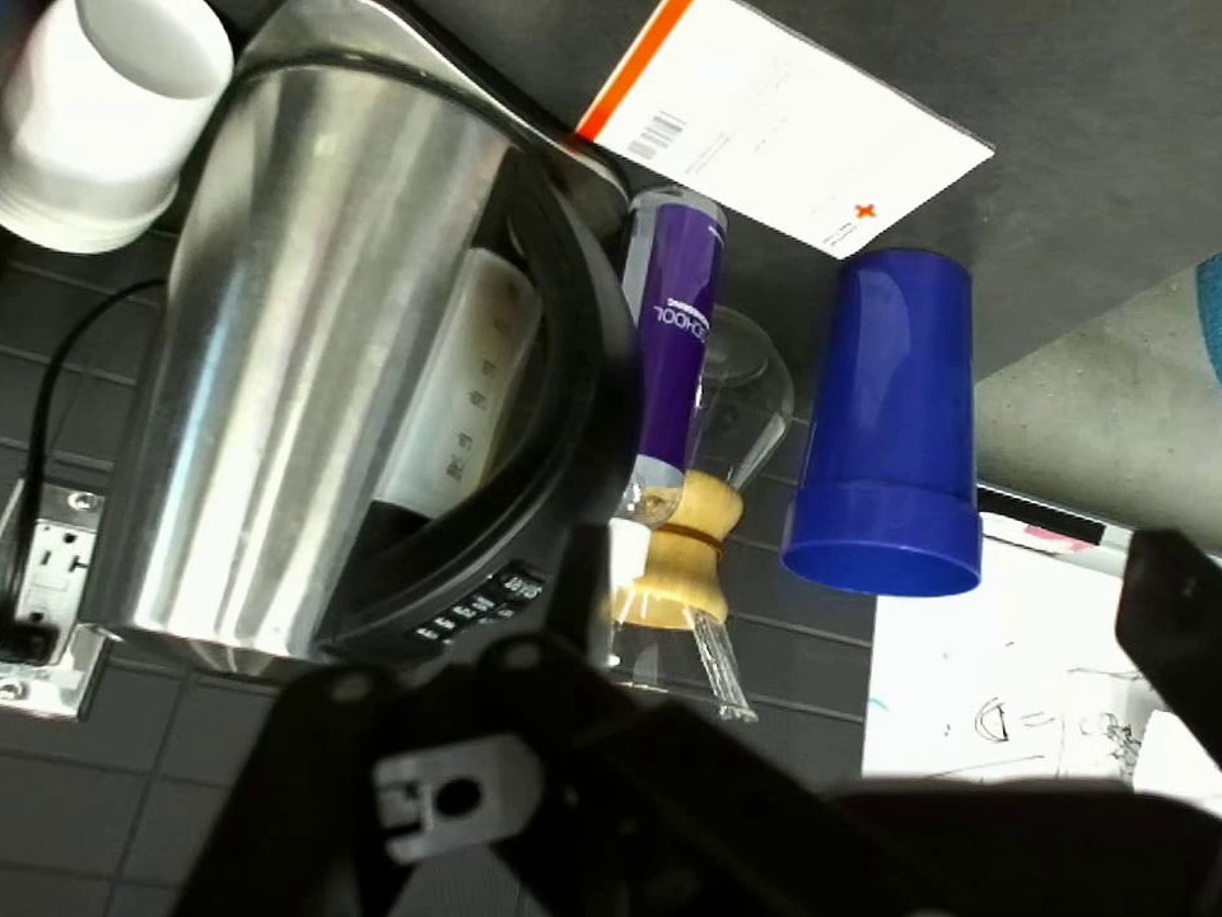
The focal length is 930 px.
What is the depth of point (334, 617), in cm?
30.5
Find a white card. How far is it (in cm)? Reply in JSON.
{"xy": [792, 129], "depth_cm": 37.6}
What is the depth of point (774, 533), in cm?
59.3
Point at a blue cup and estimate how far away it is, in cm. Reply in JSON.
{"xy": [886, 419], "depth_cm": 40.4}
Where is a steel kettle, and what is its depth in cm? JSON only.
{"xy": [264, 345], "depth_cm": 33.3}
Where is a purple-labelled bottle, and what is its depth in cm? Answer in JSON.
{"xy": [681, 317], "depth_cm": 39.9}
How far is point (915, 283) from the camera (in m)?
0.433
